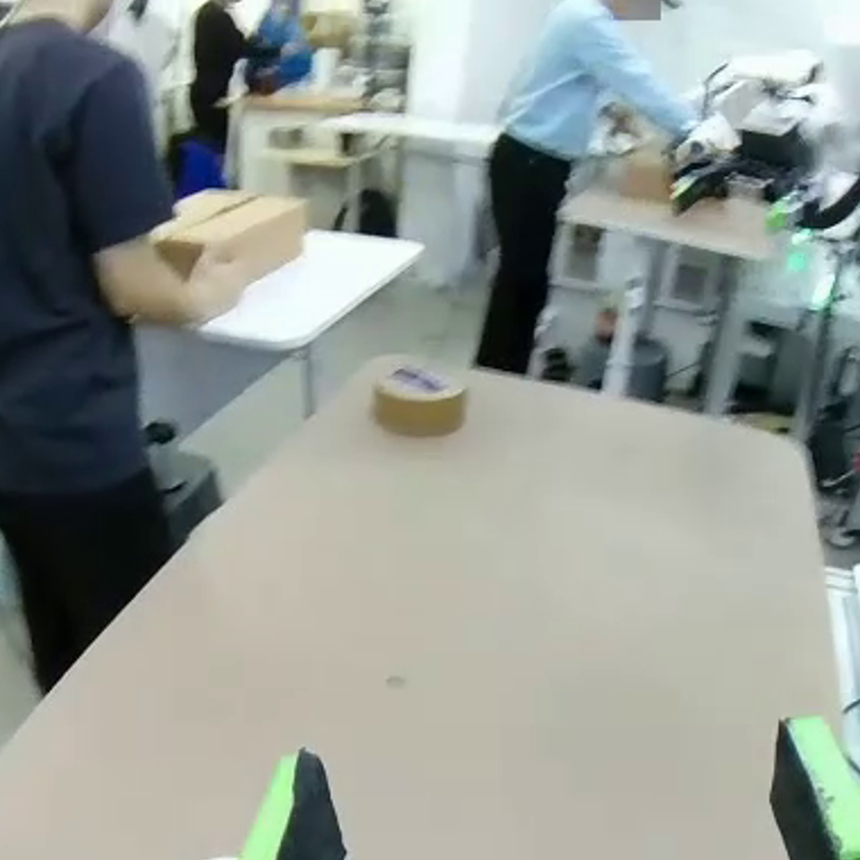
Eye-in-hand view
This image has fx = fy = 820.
true width of the tape roll: 0.103 metres
camera range to the tape roll: 0.889 metres
